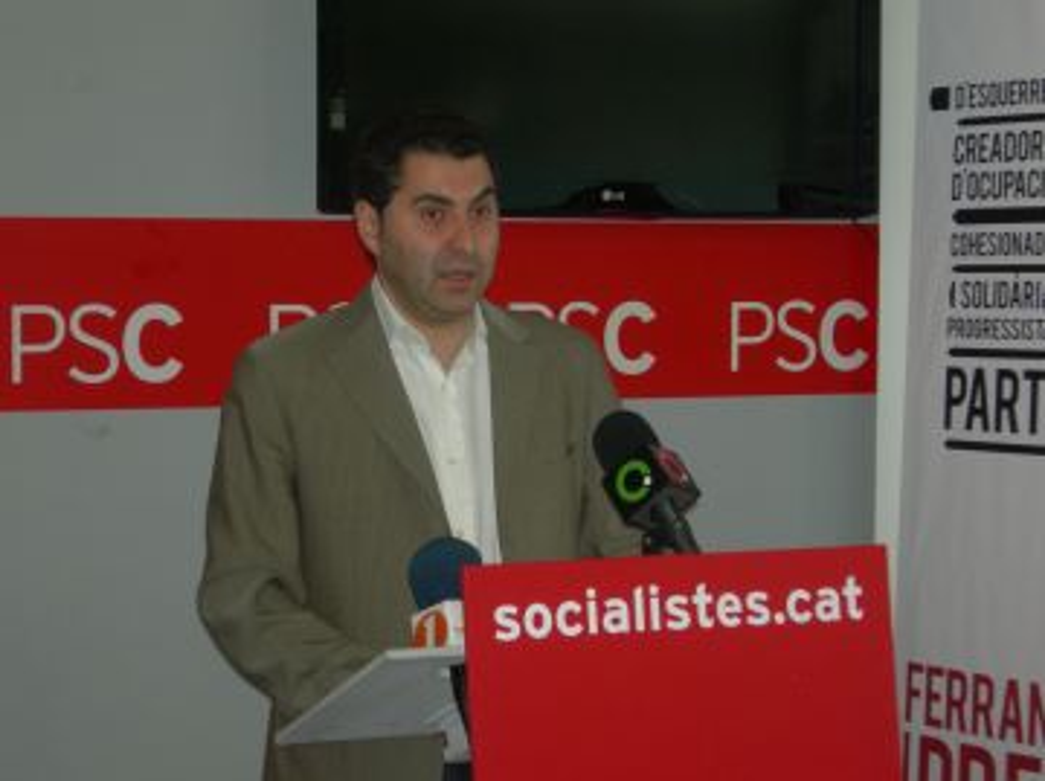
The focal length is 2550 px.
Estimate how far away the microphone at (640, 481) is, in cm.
246.0
